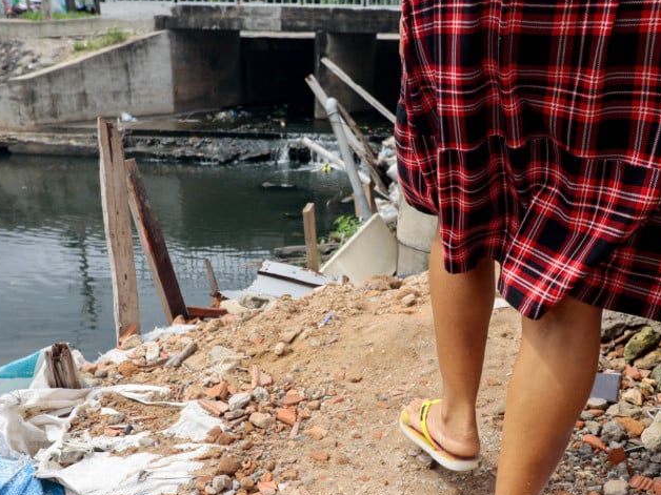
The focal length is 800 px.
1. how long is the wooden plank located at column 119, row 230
2.7 ft
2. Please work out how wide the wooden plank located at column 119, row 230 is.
0.3 ft
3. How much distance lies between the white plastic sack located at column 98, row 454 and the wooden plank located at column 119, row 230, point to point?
4.4 ft
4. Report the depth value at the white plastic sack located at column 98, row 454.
5.7 ft
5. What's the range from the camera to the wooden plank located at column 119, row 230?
9.5 ft
